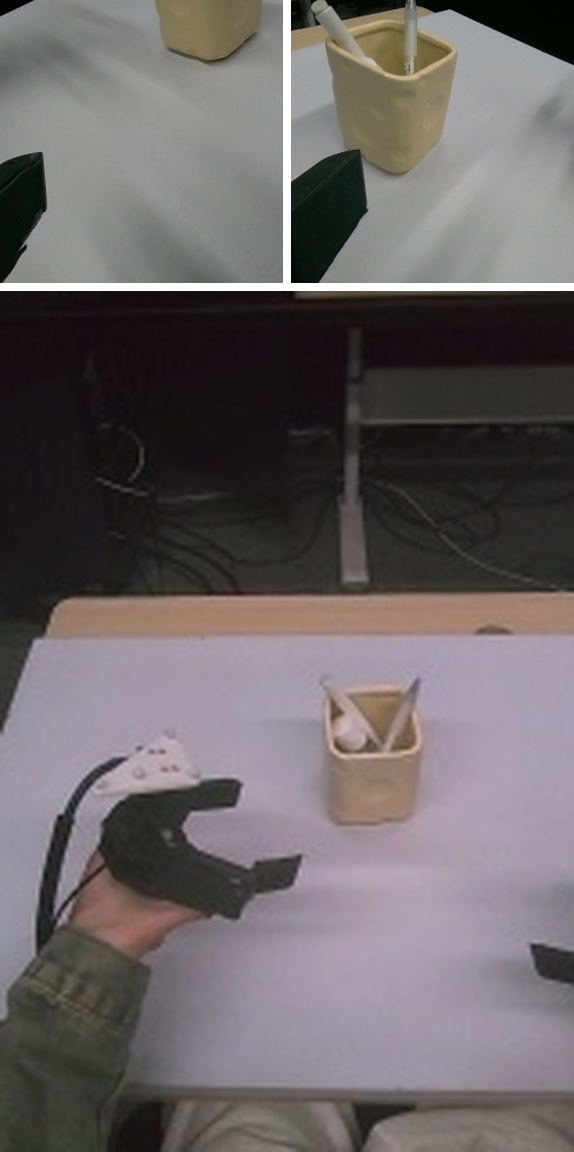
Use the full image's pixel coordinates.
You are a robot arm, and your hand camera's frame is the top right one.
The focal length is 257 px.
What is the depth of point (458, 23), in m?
0.559
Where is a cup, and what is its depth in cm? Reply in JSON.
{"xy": [390, 98], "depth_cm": 18.1}
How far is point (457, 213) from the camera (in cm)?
23.4
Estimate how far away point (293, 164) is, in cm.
23.4
